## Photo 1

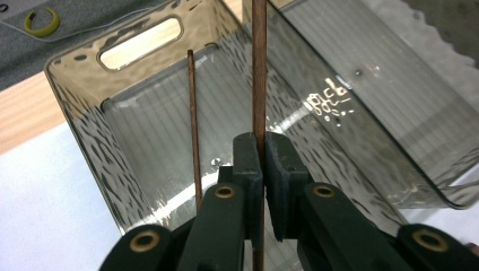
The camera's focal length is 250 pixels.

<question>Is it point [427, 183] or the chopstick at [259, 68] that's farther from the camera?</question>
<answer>point [427, 183]</answer>
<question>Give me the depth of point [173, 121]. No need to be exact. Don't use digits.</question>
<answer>twenty-five centimetres</answer>
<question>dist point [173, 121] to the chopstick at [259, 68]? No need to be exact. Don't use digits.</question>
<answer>eighteen centimetres</answer>
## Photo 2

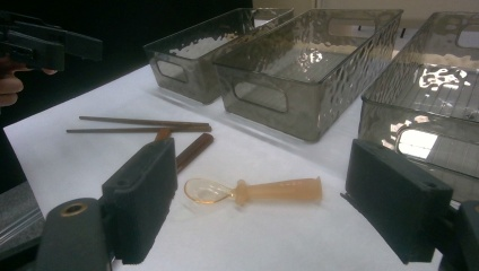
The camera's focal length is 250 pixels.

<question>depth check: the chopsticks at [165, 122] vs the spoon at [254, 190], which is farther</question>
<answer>the chopsticks</answer>
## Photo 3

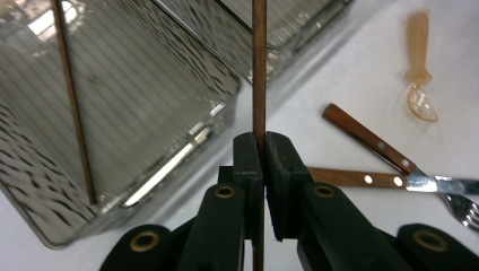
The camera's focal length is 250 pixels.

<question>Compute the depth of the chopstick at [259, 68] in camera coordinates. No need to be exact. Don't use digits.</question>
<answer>nine centimetres</answer>
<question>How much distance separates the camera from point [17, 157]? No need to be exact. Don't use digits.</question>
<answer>eighteen centimetres</answer>
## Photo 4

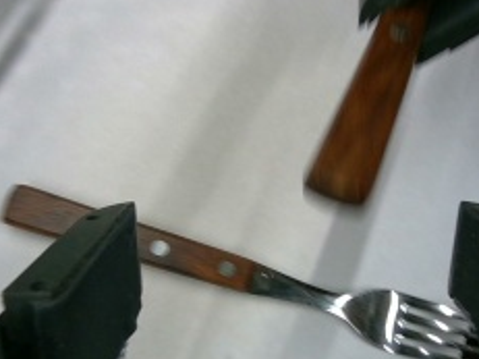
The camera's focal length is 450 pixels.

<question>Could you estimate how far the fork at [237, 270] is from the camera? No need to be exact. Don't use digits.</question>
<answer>seventeen centimetres</answer>
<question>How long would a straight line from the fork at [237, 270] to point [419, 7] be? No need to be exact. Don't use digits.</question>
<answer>eleven centimetres</answer>
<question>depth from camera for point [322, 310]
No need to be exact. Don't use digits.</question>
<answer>eighteen centimetres</answer>
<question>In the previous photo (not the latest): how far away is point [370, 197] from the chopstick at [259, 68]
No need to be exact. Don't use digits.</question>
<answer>twenty centimetres</answer>
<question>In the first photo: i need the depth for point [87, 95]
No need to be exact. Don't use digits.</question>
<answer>twenty-four centimetres</answer>
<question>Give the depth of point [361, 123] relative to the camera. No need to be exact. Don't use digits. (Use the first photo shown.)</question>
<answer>nineteen centimetres</answer>
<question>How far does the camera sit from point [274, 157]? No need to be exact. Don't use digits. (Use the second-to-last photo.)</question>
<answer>eight centimetres</answer>
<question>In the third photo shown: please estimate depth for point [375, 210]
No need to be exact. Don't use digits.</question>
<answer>twenty-two centimetres</answer>
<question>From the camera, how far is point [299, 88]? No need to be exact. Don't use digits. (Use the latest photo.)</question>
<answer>twenty centimetres</answer>
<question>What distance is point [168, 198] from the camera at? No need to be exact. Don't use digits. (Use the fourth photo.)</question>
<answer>nineteen centimetres</answer>
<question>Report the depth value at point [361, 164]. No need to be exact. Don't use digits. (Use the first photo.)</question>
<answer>twenty-two centimetres</answer>
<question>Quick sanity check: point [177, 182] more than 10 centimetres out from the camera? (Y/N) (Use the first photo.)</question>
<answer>Y</answer>
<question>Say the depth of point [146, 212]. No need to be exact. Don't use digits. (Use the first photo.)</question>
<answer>twenty-one centimetres</answer>
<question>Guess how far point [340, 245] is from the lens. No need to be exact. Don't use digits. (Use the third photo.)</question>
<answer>five centimetres</answer>
